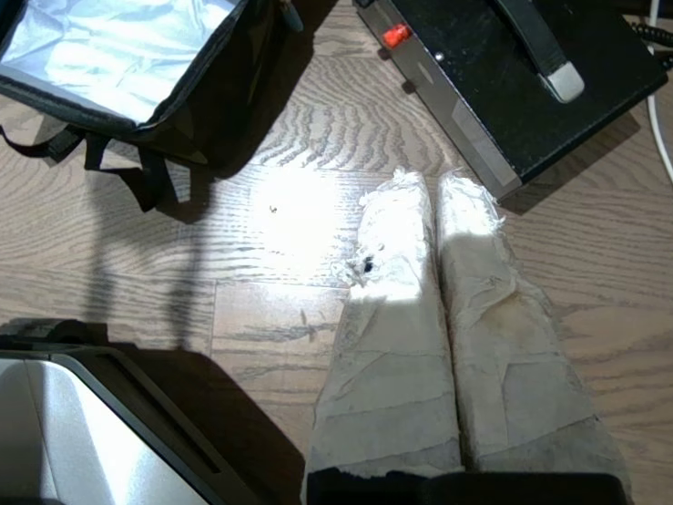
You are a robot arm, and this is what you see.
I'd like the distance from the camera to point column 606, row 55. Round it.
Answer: Roughly 49 centimeters.
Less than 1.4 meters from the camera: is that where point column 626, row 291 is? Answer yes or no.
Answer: Yes.
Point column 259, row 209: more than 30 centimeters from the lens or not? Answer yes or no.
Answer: Yes.
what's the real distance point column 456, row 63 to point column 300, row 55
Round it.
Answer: Roughly 23 centimeters.
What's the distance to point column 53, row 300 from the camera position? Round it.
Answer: Roughly 67 centimeters.
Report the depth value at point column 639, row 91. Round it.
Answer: Roughly 49 centimeters.
